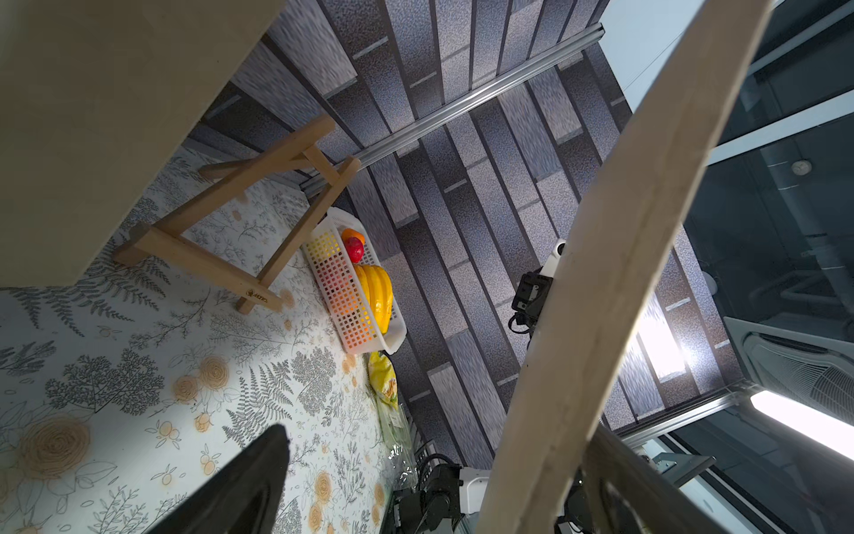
- What is the lateral distance, with direction, from the gripper tips to the bare wooden easel seen at (158, 240)?
- 0.281 meters to the left
- how far forward must the claw go to be level with the bare wooden easel seen at (158, 240)
- about 0.224 meters
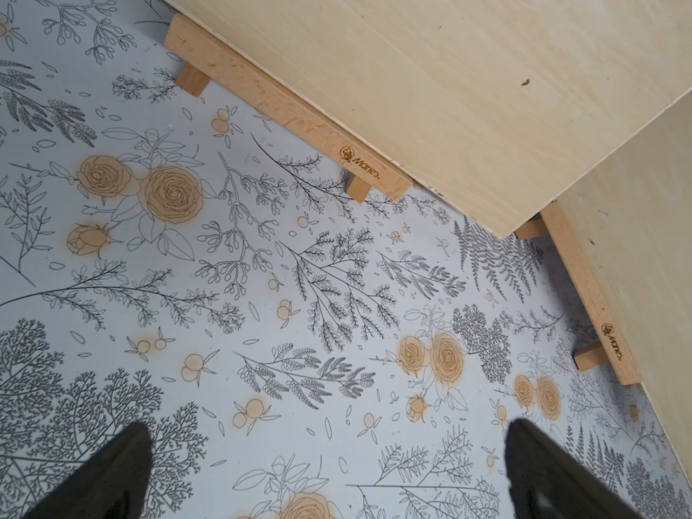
- What is the lateral distance, with direction, from the gripper tips to the board seen at (493, 39)?
- 0.107 meters to the right
- how far forward must the claw go to be level with the board seen at (493, 39)
- about 0.194 meters
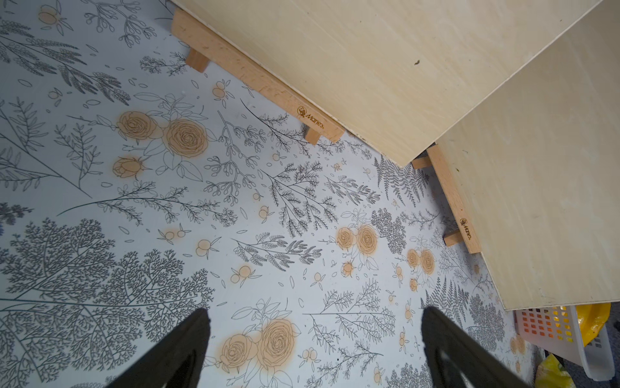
- What is the lateral distance, with direction, from the gripper tips to the board seen at (532, 154)?
- 0.330 meters to the right
- how far forward must the claw go to be level with the board seen at (532, 154)
- about 0.253 meters
